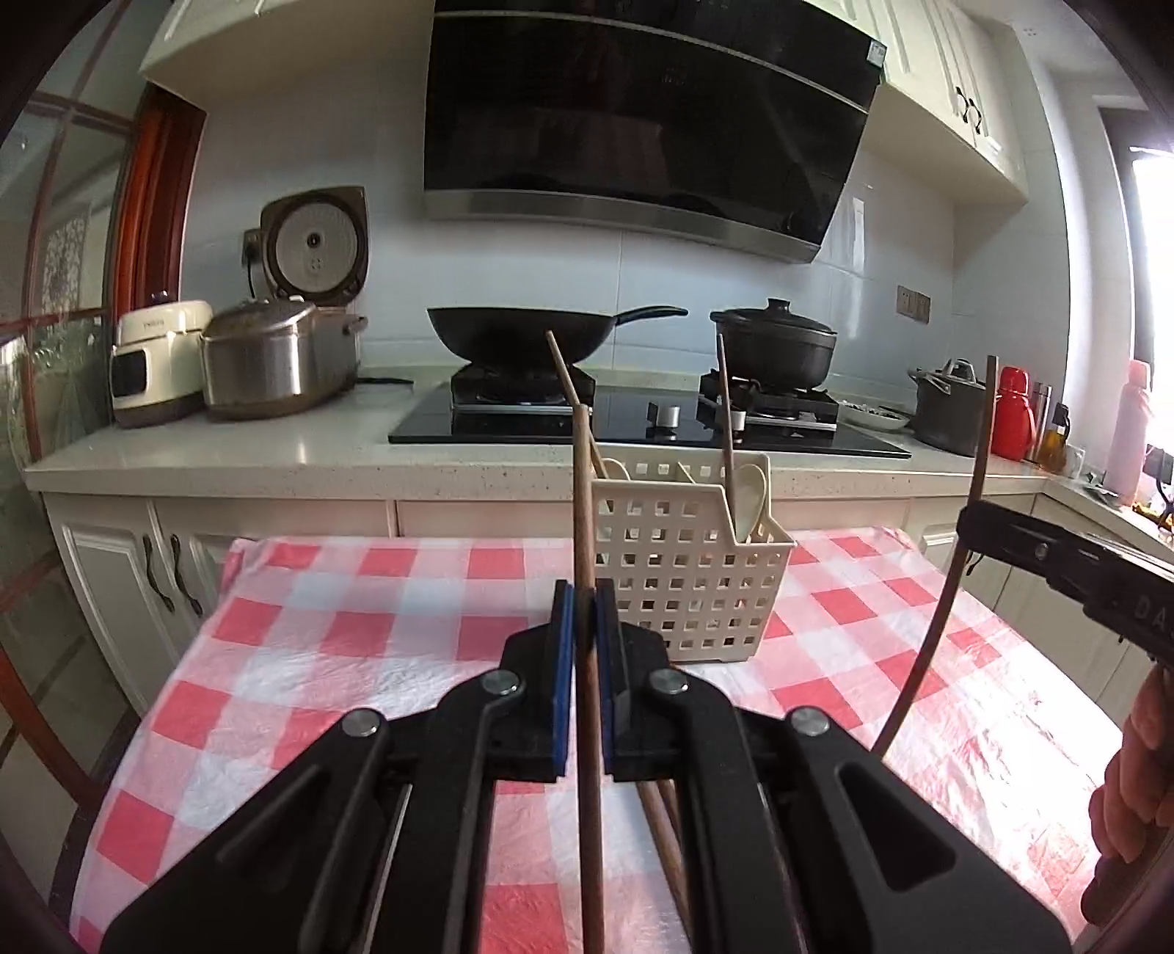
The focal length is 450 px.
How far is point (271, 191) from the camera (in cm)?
73.5
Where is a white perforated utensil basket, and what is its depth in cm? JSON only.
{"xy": [666, 548], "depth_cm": 28.2}
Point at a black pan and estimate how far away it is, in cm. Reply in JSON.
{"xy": [499, 339], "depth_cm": 62.0}
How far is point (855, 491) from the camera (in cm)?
53.8
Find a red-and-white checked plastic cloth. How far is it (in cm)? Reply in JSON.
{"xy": [315, 630], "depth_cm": 31.5}
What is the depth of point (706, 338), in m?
1.059
